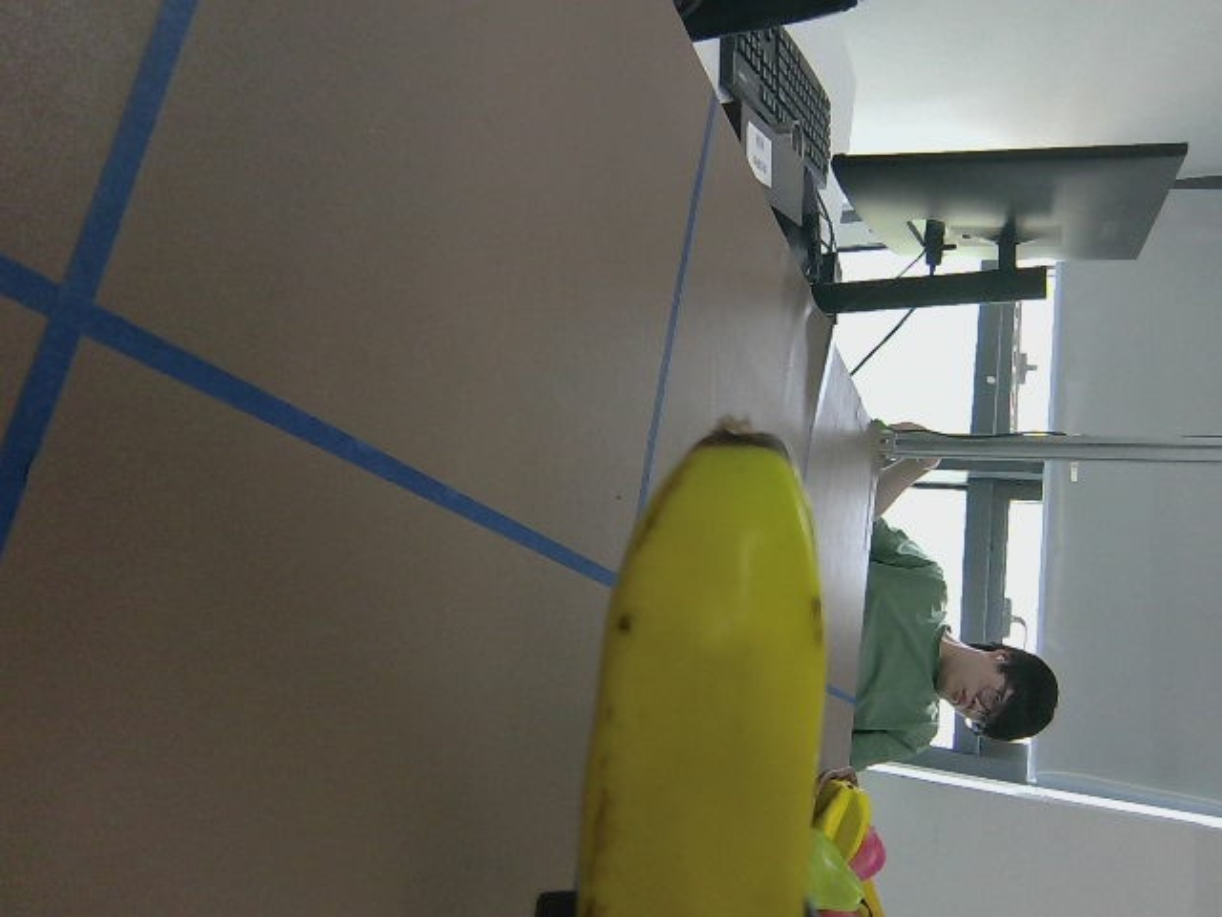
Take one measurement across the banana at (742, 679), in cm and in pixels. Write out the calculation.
True size ≈ 3.3 cm
Edge pixels: (602, 667), (824, 686)
Size in pixels = √((824 - 602)² + (686 - 667)²) = 223 px
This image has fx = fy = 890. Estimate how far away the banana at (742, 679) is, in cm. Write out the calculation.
Distance from the camera = focal length · true size / size in pixels = 890 · 3.3 / 223 = 13.2 cm
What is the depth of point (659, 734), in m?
0.12
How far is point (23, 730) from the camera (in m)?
0.25
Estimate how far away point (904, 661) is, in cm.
200.1
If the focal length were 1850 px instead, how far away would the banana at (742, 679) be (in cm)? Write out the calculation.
Distance from the camera = focal length · true size / size in pixels = 1850 · 3.3 / 223 = 27.4 cm
